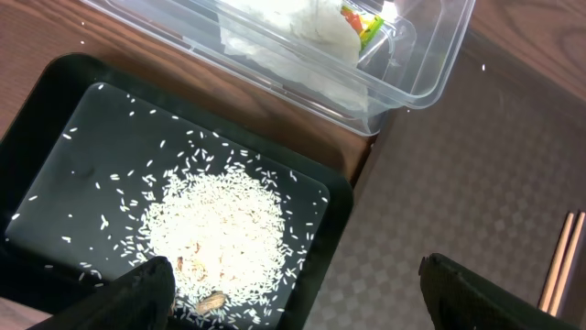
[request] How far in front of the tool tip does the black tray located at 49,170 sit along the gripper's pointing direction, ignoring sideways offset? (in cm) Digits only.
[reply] 15.9
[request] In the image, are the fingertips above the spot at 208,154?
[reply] no
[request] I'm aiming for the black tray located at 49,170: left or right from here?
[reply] left
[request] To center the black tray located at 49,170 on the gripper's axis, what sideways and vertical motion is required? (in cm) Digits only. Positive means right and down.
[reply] (-21.4, 4.5)
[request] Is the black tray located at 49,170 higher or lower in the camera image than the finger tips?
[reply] higher
